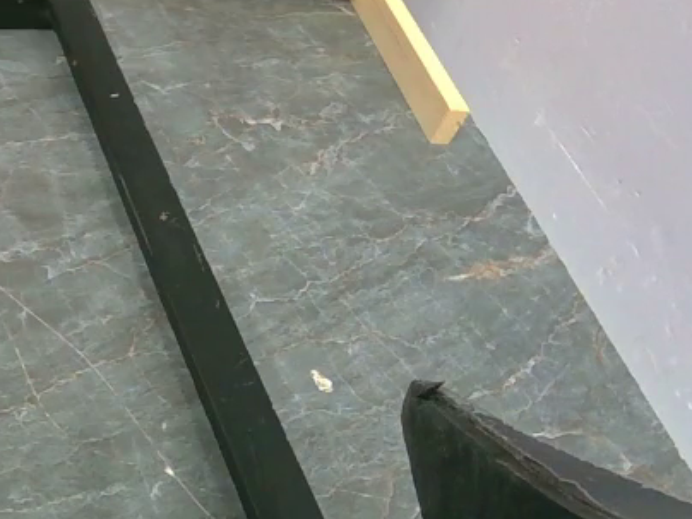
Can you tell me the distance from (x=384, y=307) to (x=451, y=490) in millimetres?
191

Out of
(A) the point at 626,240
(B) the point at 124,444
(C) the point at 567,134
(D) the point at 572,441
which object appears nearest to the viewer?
(B) the point at 124,444

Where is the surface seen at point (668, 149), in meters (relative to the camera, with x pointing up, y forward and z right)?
(0.047, 0.359, 0.137)

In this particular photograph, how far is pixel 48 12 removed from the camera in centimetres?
35.0

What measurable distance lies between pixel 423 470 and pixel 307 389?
5.28 inches

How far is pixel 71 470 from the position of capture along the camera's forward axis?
21.6 cm

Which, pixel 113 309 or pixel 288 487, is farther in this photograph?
pixel 113 309

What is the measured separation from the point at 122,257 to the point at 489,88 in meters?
0.260

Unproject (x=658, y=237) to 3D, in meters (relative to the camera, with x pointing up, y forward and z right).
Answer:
(0.009, 0.362, 0.136)

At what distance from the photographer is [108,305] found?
262 millimetres

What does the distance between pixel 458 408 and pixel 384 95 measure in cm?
31.7

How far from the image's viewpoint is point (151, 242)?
279mm

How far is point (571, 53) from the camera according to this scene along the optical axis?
40.6cm

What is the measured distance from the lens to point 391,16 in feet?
1.446

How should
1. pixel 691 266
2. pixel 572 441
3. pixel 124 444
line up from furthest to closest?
pixel 691 266 → pixel 572 441 → pixel 124 444

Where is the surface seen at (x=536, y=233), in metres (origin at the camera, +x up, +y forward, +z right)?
(0.012, 0.390, 0.091)

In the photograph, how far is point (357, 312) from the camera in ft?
1.012

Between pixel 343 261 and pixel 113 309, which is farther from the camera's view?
pixel 343 261

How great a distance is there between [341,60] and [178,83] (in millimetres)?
105

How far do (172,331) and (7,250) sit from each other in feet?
0.228

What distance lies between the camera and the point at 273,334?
11.16 inches

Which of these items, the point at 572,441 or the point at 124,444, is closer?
the point at 124,444

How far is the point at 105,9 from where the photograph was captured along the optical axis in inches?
15.19
